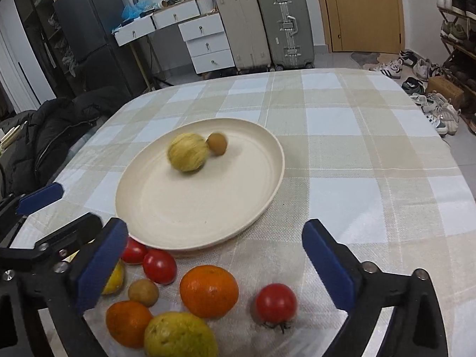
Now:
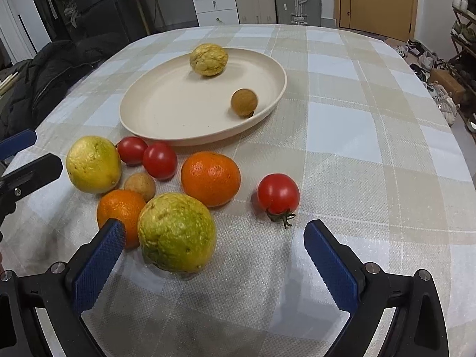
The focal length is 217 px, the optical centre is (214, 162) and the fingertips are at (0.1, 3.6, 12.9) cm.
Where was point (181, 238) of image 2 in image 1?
out of view
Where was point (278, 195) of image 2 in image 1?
[275, 306]
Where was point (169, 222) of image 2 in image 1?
[171, 348]
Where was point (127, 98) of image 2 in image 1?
[122, 186]
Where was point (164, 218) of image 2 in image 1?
[167, 344]
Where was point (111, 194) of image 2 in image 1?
[118, 306]
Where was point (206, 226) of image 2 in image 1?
[205, 347]
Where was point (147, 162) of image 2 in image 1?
[147, 268]
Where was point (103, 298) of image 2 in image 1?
out of view
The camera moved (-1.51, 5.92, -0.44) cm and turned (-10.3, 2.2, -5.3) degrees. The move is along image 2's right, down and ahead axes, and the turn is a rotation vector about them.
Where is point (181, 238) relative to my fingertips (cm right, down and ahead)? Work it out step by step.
Same point in image 1: out of view, so can't triangulate
Depth: about 11.4 cm
Right of the camera: about -1.9 cm
Down from the camera: about 4.2 cm
From the fingertips = (right, down, depth) - fingertips = (-1.9, 4.2, 11.4) - (0.1, 3.6, 12.9) = (-2.0, 0.6, -1.5) cm
Between the fingers? yes
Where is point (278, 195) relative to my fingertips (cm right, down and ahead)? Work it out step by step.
Same point in image 1: (275, 306)
Lens distortion: too large to triangulate
Depth: about 14.2 cm
Right of the camera = (x - centre x) * depth / focal length = (278 - 214) * 14.2 / 217 = 4.2 cm
Down from the camera = (y - centre y) * depth / focal length = (195 - 162) * 14.2 / 217 = 2.2 cm
From the fingertips = (right, down, depth) - fingertips = (4.2, 2.2, 14.2) - (0.1, 3.6, 12.9) = (4.1, -1.4, 1.3) cm
Between the fingers? no
